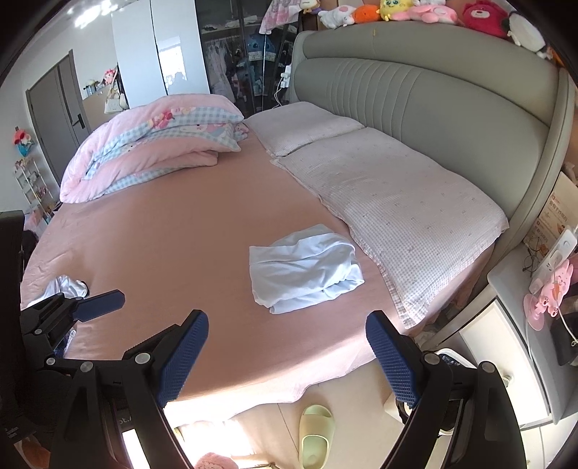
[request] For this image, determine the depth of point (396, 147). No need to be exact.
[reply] 25 inches
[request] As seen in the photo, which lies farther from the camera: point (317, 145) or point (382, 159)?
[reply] Point (317, 145)
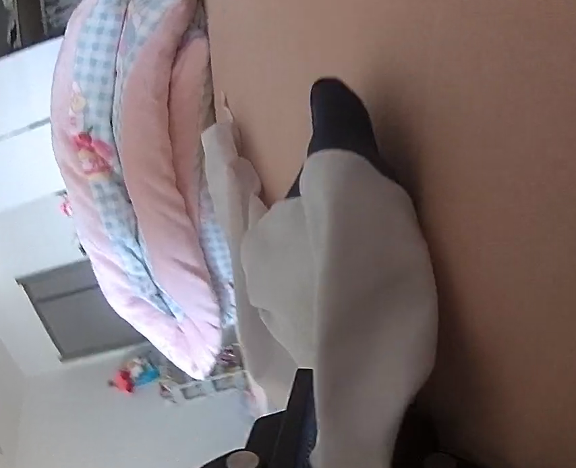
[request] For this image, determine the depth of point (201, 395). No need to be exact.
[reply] 115 inches
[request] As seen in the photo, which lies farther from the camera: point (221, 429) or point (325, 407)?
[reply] Point (221, 429)
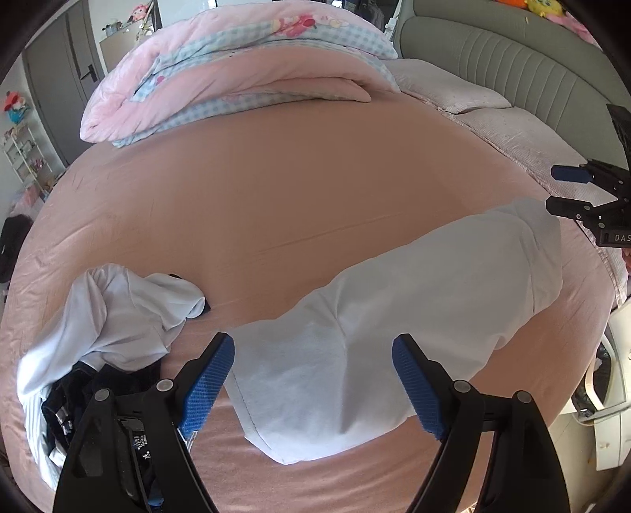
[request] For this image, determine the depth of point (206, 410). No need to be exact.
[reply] 3 inches
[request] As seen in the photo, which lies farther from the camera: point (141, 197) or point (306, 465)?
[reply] Point (141, 197)
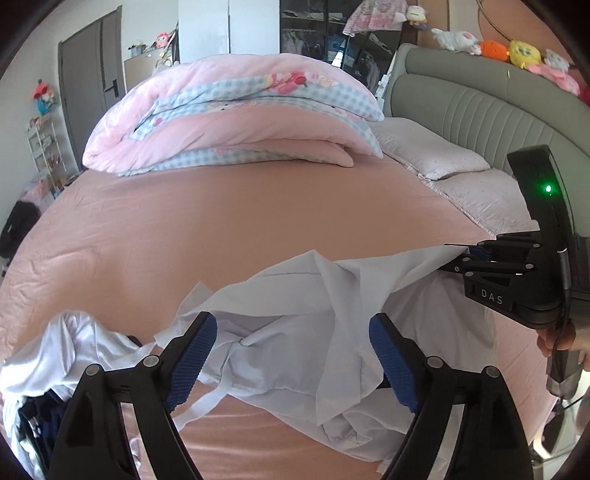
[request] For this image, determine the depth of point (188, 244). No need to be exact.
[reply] 15 inches
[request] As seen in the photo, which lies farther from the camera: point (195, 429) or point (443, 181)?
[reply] Point (443, 181)
